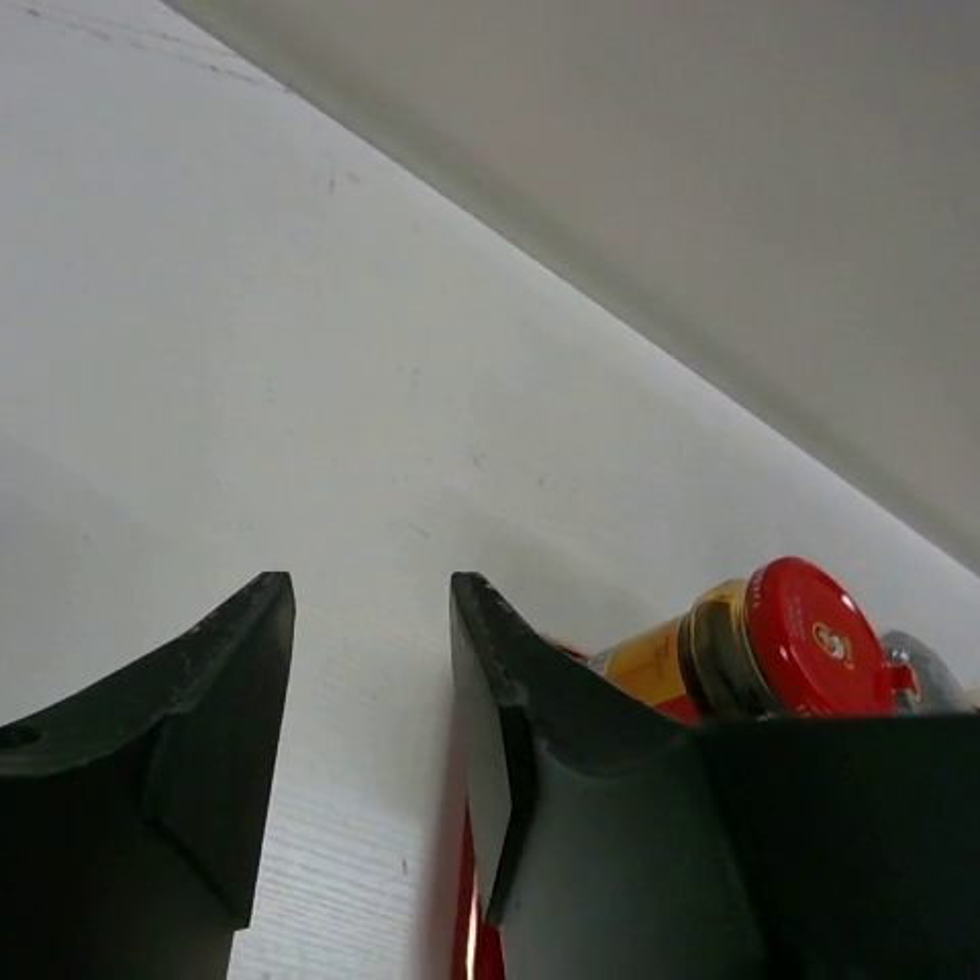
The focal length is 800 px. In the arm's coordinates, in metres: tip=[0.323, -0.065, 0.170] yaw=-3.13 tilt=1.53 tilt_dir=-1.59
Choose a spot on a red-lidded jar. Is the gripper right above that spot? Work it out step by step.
Red-lidded jar: pixel (776, 638)
Where the gripper would land: (118, 794)
Error right in the image ~ 0.157 m
Error up in the image ~ 0.038 m
Image right, in the arm's axes = (cos(yaw), sin(yaw)) = (cos(-3.13), sin(-3.13)) = (-1.000, -0.012)
Image up, in the arm's axes = (-sin(yaw), cos(yaw)) = (0.012, -1.000)
Move = error right * image right + error up * image up = 0.157 * (-1.000, -0.012) + 0.038 * (0.012, -1.000) = (-0.157, -0.040) m
New position = tip + move = (0.323, -0.065) + (-0.157, -0.040) = (0.166, -0.105) m
Length of the move = sqrt((-0.157)**2 + (-0.040)**2) = 0.162 m
Lined up (within 0.02 m)? 0.162 >= 0.02, so no
